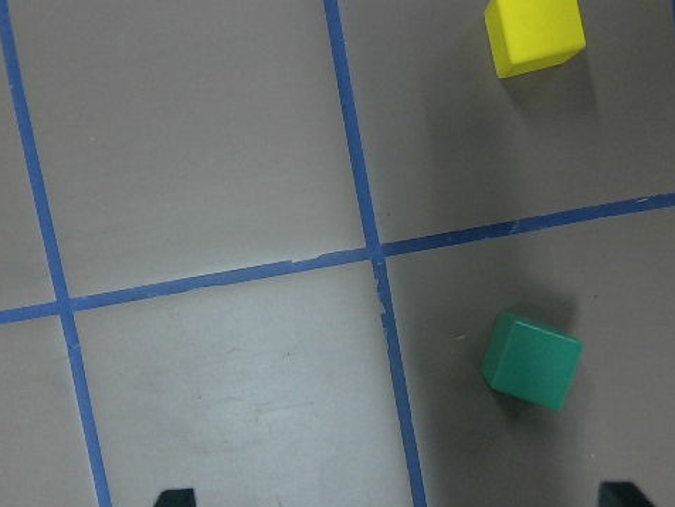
**Question:** How far does the spot at (526, 276) lie from the point of view of this shot, in m?
**Answer:** 0.479 metres

**Question:** the spot at (346, 17) further than 0.29 metres from cam
Answer yes or no.
**Answer:** Yes

**Question:** Where along the depth axis is the spot at (322, 348), counting from the camera, in m?
**Answer:** 0.488 metres

**Question:** Is the spot at (450, 303) more than 0.34 metres from where the picture was taken? Answer yes or no.
**Answer:** Yes

